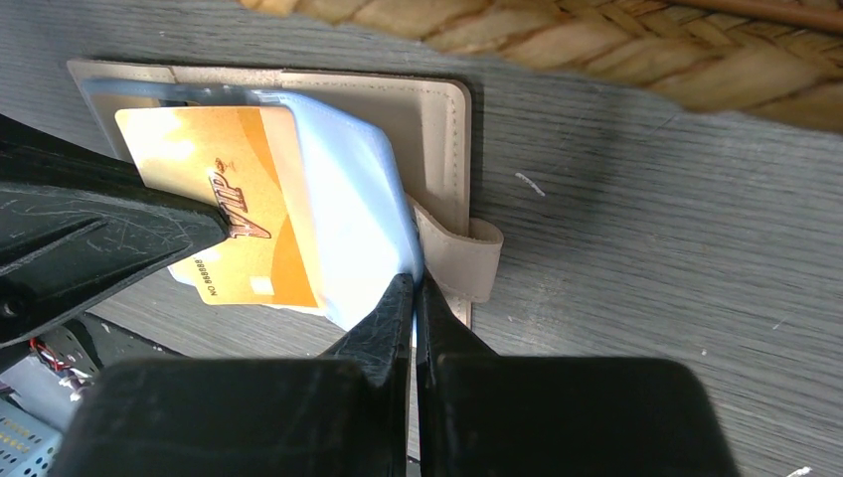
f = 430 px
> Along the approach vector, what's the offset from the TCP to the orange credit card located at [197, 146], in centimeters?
2.8
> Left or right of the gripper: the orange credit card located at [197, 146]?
left
